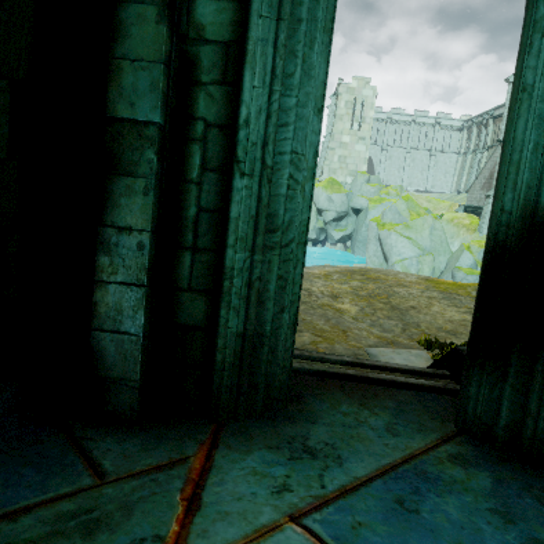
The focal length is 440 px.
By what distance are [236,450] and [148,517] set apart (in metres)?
0.73

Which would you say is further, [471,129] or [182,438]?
[471,129]

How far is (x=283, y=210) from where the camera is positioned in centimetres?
301

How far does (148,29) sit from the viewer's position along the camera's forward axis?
2.58m

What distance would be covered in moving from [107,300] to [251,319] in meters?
0.96

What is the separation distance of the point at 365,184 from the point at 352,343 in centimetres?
4810

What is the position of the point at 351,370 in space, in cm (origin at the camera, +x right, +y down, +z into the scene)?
(73, 90, 417)

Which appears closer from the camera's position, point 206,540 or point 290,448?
point 206,540

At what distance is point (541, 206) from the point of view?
288cm

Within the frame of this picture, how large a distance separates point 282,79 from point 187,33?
2.19ft

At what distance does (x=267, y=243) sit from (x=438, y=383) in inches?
87.9

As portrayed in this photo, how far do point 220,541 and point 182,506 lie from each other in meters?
0.29

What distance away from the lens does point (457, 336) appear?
9550mm

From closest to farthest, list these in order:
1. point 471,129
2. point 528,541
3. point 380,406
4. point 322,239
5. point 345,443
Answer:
point 528,541 → point 345,443 → point 380,406 → point 322,239 → point 471,129

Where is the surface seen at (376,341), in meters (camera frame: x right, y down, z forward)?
(1.91, 1.25, 8.26)

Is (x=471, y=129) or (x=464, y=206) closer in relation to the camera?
(x=464, y=206)

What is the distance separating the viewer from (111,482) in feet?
7.98

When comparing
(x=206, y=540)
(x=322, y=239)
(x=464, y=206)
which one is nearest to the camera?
(x=206, y=540)

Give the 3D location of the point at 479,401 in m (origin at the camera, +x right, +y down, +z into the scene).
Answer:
(1.49, 0.92, 3.26)

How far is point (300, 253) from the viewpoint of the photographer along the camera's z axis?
126 inches

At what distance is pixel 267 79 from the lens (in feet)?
9.00

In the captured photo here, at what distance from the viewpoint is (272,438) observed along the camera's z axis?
3028mm

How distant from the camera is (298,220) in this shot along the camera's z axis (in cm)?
312
